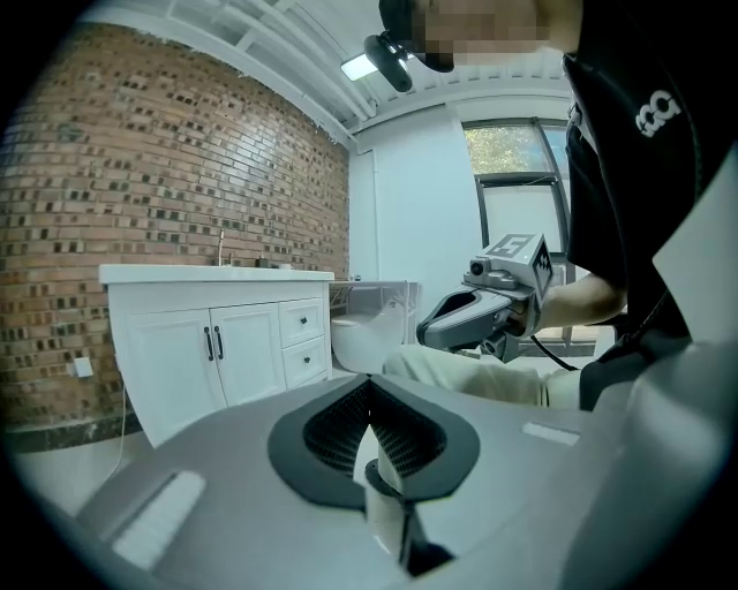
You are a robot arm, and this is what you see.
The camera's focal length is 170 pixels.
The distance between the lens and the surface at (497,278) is 6.6 inches.
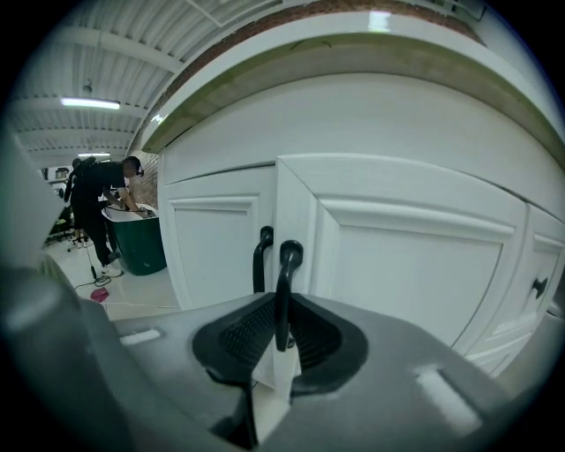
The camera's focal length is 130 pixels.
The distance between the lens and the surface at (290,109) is 4.3 inches.
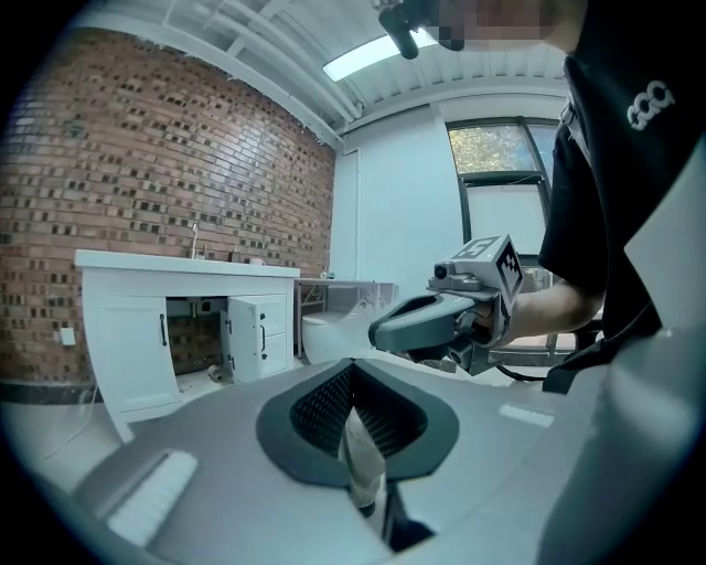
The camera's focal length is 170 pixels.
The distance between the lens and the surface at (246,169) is 41.5 inches.
